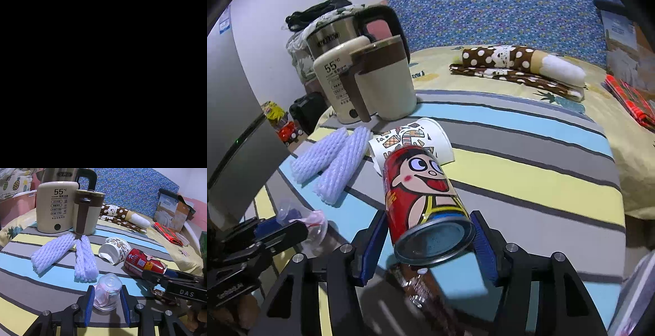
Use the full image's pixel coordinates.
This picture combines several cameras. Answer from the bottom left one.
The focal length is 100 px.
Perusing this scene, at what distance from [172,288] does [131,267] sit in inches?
3.84

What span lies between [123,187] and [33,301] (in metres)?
1.467

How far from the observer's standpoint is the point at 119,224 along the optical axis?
697 millimetres

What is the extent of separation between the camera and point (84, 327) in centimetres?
6.1

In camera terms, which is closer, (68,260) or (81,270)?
(81,270)

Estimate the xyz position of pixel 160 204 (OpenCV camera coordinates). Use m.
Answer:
(0.822, -0.738, 1.146)

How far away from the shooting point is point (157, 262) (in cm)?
17.2

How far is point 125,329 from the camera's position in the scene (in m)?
0.107

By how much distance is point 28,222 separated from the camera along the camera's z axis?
429 mm

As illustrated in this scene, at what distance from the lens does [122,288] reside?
107mm

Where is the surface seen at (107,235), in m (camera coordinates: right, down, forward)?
(0.014, -0.057, 0.333)

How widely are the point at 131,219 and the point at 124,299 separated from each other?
68.6cm

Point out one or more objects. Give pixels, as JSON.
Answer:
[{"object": "striped table", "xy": [21, 240]}, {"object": "clear plastic cup", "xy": [109, 292]}]

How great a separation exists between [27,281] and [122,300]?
16.2 cm

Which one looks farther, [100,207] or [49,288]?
[100,207]

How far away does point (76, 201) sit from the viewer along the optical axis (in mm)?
240

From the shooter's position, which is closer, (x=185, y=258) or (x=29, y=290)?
(x=29, y=290)

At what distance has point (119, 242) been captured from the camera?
241mm
